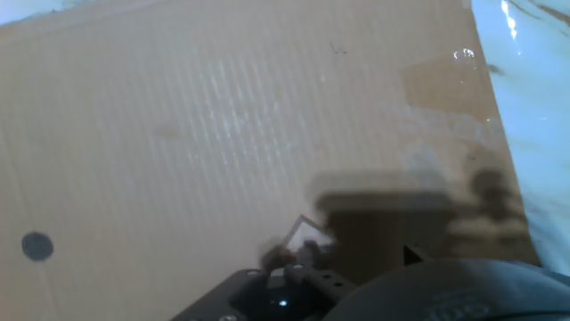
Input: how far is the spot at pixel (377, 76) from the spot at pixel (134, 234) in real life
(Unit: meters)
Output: 0.211
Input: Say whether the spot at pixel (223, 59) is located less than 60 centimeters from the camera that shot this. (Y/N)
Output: Y
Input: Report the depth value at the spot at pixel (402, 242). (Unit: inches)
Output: 11.8
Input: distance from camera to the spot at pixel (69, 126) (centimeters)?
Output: 29.0
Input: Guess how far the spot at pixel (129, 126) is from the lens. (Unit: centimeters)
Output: 29.2
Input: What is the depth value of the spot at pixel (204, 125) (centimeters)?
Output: 29.3
